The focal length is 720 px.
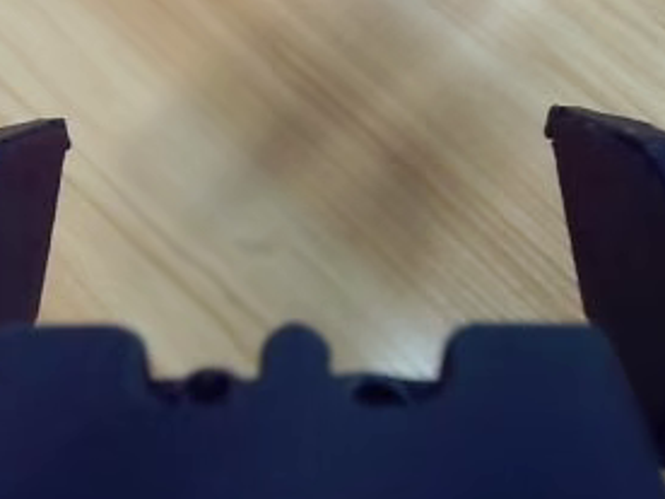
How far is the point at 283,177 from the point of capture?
0.255m

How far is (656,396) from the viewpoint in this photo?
3.52 inches

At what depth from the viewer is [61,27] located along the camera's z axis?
10.16 inches

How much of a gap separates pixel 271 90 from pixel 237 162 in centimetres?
3.0

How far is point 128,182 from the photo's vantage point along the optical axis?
0.255 metres

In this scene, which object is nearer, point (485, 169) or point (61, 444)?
point (61, 444)

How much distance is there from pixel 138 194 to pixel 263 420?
0.698 feet

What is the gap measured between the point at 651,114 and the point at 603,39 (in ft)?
0.104

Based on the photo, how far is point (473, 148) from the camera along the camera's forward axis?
0.841 feet

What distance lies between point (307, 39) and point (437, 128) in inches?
2.29

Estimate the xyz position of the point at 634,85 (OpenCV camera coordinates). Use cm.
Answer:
(10.8, -5.9, 25.8)

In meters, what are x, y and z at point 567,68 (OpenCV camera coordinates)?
(0.085, -0.066, 0.258)

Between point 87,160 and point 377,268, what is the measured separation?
11.2 centimetres

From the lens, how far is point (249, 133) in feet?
0.841

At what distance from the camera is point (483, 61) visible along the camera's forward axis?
0.846 ft

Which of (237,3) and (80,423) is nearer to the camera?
(80,423)

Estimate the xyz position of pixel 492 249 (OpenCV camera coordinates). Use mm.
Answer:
(56, 0, 254)

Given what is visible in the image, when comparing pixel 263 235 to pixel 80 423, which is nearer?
pixel 80 423

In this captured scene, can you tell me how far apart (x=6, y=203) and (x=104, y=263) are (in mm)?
161

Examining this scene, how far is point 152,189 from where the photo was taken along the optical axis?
25.5cm

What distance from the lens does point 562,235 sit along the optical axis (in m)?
0.255
